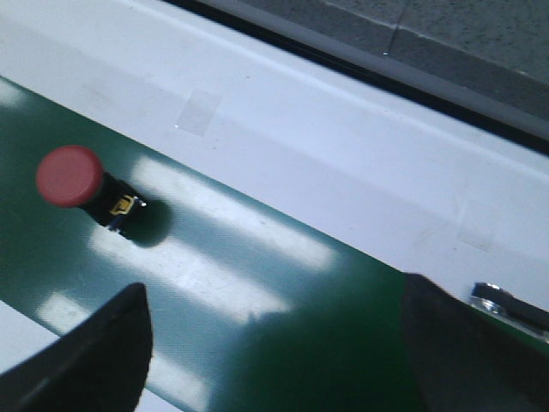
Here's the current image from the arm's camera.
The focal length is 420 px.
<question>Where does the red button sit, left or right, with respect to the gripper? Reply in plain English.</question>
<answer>The red button is positioned to the gripper's left.</answer>
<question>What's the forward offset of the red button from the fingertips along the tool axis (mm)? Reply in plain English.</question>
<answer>Ignoring sideways offset, the red button is ahead of the fingertips along the gripper's pointing direction by 107 millimeters.</answer>
